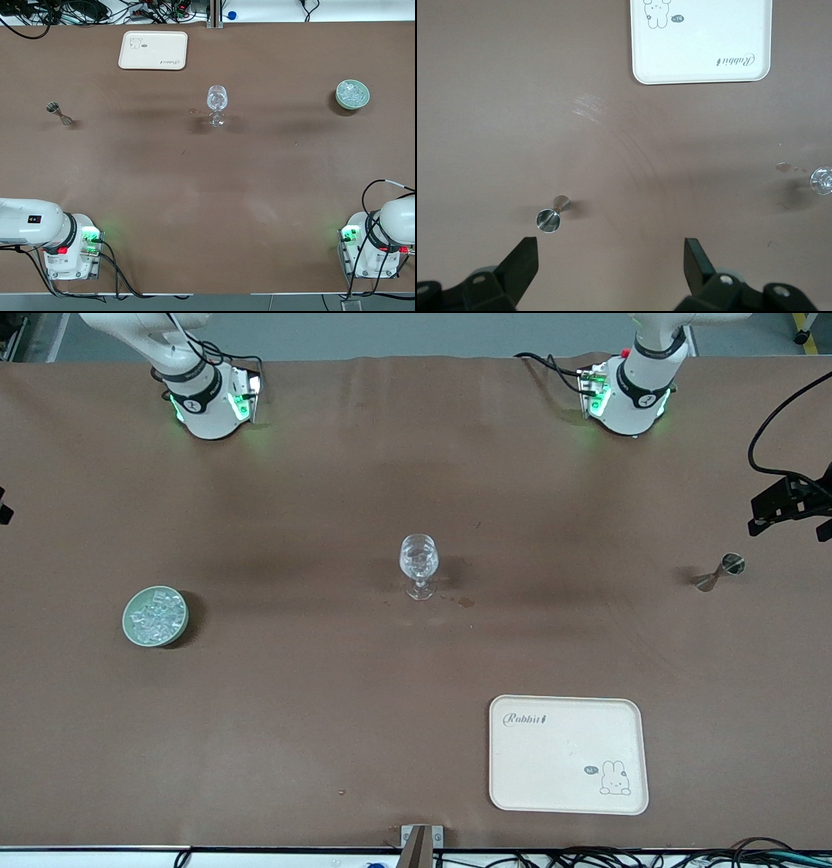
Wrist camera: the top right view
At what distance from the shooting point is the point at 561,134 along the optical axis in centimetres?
57.6

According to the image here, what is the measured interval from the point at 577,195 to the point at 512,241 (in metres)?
0.20

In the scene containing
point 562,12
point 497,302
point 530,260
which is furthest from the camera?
point 562,12

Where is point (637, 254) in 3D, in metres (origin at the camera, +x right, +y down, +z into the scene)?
(0.026, 0.238, 0.617)

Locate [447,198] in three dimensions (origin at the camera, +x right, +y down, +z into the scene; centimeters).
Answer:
(-42.2, 9.4, 58.8)

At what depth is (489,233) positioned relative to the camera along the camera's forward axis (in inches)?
23.67

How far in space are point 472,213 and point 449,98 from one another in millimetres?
271

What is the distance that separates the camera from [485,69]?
553 millimetres

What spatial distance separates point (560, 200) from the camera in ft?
1.95

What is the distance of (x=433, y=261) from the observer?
607mm

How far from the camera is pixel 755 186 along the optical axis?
23.72 inches

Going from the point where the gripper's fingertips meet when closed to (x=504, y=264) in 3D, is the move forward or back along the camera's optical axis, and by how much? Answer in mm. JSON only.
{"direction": "back", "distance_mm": 47}

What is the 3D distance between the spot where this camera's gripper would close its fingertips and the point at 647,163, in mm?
432

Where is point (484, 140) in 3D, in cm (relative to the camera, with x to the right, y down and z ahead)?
(-32.7, -4.1, 57.3)

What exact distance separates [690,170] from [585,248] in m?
0.32

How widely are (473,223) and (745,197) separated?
25.92 inches

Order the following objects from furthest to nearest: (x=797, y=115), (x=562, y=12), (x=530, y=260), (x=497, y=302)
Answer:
(x=797, y=115) → (x=562, y=12) → (x=530, y=260) → (x=497, y=302)

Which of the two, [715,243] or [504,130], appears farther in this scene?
[715,243]

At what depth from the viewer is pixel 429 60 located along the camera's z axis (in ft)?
1.80

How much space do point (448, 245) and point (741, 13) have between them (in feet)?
2.84

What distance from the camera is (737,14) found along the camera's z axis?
549mm

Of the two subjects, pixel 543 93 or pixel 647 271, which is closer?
pixel 543 93

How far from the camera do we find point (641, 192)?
0.60 m

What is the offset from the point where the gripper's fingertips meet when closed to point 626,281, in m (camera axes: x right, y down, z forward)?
(0.011, 0.248, 0.461)

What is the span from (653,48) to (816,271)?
68.4cm

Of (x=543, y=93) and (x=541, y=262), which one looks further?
(x=541, y=262)

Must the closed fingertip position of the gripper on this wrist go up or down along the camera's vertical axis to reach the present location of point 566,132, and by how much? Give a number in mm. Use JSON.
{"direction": "up", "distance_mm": 121}
